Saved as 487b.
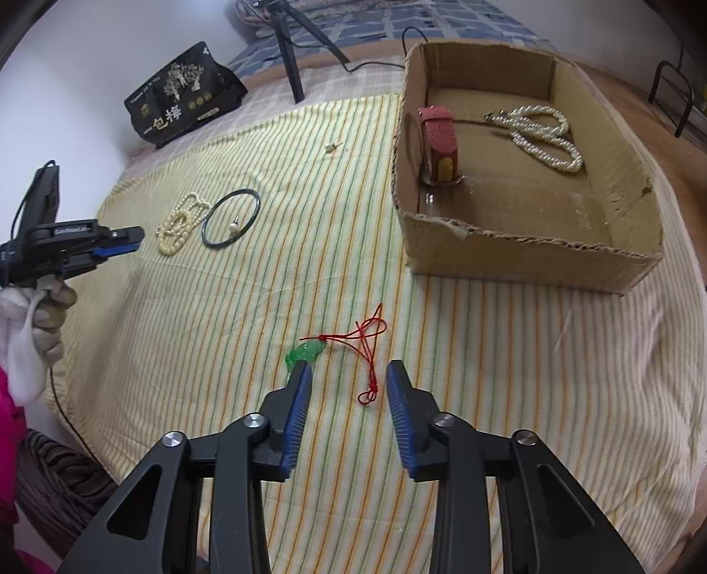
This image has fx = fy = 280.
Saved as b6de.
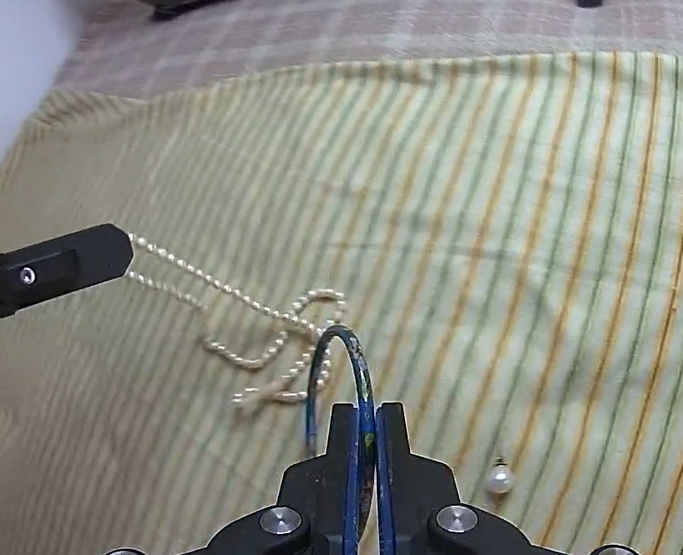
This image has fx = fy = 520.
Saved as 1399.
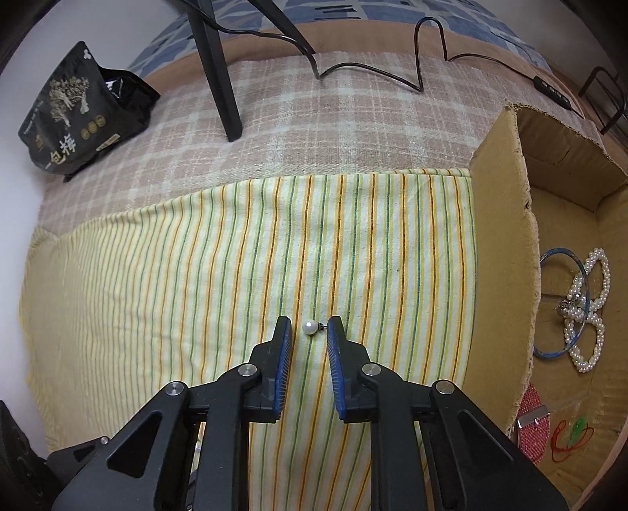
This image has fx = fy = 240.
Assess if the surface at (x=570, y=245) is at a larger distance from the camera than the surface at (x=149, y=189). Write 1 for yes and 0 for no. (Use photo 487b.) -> 0
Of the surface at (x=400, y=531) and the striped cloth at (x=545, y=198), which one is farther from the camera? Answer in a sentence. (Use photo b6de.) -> As for the striped cloth at (x=545, y=198) and the surface at (x=400, y=531), the farther away is the striped cloth at (x=545, y=198).
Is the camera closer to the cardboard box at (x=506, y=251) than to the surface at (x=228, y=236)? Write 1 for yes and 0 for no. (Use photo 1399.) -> 1
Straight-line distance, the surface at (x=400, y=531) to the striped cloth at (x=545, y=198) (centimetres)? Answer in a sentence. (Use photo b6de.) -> Taking depth into account, the surface at (x=400, y=531) and the striped cloth at (x=545, y=198) are 14.5 cm apart.
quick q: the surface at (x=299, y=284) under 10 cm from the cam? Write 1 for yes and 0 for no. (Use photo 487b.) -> 0
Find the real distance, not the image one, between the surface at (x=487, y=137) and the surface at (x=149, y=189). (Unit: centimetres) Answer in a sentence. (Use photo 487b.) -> The actual distance between the surface at (x=487, y=137) and the surface at (x=149, y=189) is close to 47.6 cm.
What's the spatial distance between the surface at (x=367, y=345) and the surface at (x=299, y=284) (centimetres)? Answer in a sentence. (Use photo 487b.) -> The direct distance between the surface at (x=367, y=345) and the surface at (x=299, y=284) works out to 6.8 cm.
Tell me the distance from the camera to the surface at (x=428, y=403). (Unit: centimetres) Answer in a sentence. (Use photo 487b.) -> By my estimate, the surface at (x=428, y=403) is 8.4 cm from the camera.
